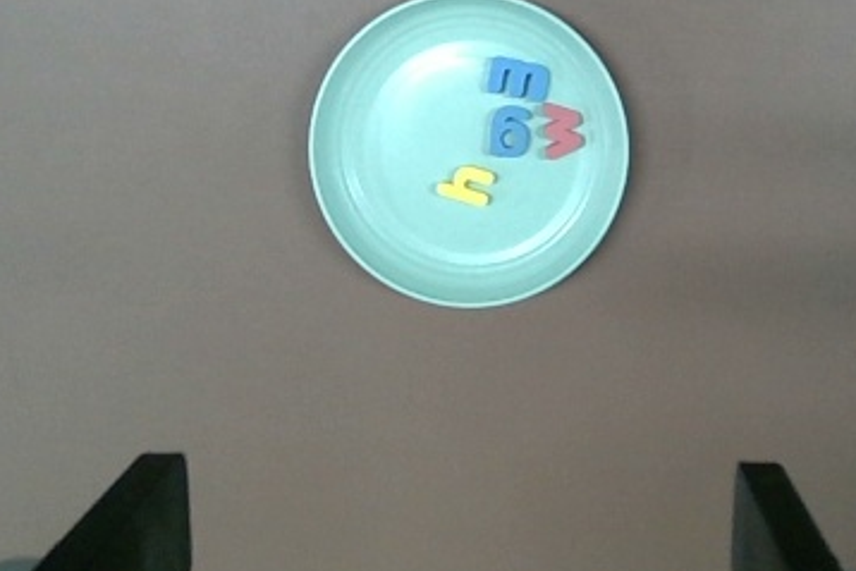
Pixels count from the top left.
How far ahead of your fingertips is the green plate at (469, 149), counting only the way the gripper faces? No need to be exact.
44 cm.
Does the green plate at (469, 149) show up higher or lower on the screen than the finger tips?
Higher.
